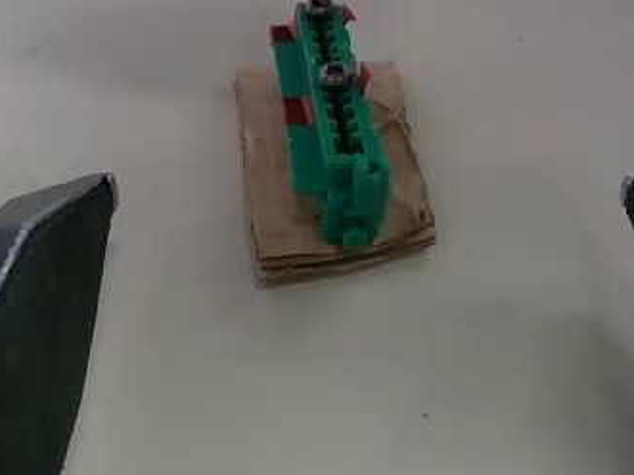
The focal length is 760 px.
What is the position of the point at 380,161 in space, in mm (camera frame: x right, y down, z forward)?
(9, -11, 104)

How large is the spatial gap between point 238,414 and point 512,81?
0.269ft

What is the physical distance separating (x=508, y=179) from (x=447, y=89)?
0.99 inches

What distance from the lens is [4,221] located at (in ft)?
0.252

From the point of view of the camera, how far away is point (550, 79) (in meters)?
0.142

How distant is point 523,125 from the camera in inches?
5.24

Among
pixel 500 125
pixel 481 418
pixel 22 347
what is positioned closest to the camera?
pixel 22 347

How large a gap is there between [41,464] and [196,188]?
5.7cm

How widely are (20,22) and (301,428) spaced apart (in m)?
0.112

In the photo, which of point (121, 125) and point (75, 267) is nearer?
point (75, 267)

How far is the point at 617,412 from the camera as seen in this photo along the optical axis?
0.098 metres

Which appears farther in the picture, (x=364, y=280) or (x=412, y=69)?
(x=412, y=69)

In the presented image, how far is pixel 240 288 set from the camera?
0.365 ft

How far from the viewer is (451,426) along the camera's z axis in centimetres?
9.7

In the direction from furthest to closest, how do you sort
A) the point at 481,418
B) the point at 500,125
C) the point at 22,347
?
1. the point at 500,125
2. the point at 481,418
3. the point at 22,347

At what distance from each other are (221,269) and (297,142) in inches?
0.86

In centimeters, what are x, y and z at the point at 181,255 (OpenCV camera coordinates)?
(-2.0, 0.3, 11.6)

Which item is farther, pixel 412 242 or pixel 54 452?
pixel 412 242

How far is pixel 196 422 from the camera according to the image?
0.321 ft

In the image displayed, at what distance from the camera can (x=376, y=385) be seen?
101 mm

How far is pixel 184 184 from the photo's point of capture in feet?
0.412

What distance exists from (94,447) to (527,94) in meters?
0.094

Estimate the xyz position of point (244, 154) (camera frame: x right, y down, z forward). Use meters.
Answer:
(-0.012, -0.014, 0.126)
